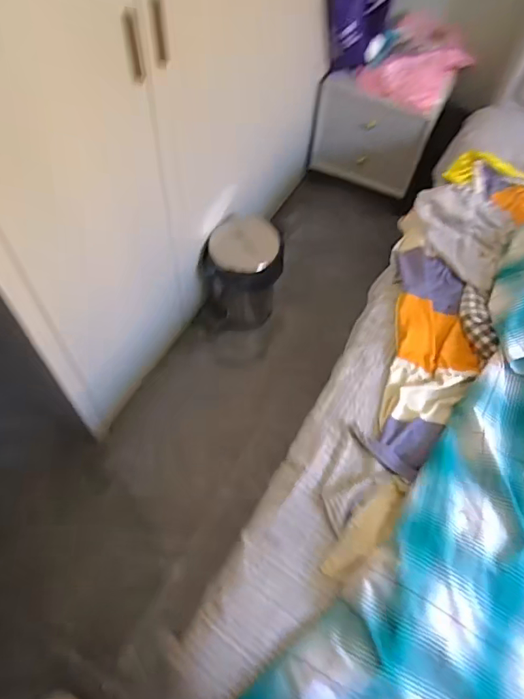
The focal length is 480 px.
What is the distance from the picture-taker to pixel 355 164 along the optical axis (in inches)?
70.05

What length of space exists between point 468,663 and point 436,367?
0.546m

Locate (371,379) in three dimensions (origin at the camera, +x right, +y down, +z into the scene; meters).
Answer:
(0.236, 0.064, 1.046)

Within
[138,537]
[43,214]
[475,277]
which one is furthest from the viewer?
[138,537]

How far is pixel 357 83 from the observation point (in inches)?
63.11

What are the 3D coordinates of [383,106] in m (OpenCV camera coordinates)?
(0.401, -0.804, 1.605)

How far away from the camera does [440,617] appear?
77.3cm

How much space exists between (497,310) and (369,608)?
2.246 feet

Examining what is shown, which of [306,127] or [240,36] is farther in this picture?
[306,127]

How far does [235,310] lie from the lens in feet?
5.198

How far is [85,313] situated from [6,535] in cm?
62.8

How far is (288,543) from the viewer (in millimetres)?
861

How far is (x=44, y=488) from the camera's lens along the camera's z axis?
129.3 cm

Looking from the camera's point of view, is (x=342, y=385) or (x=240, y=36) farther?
(x=240, y=36)

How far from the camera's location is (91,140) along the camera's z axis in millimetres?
953

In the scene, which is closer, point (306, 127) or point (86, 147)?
point (86, 147)

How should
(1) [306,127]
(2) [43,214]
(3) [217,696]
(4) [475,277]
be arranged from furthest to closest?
(1) [306,127]
(4) [475,277]
(2) [43,214]
(3) [217,696]

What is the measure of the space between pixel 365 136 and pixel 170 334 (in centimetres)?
97.7

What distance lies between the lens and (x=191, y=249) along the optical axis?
136.2cm

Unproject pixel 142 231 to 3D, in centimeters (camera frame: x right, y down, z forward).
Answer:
(-27.6, -27.1, 111.5)

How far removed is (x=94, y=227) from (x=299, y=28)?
102.2cm

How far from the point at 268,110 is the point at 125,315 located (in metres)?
0.898

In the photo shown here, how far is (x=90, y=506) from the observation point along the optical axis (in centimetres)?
132.4
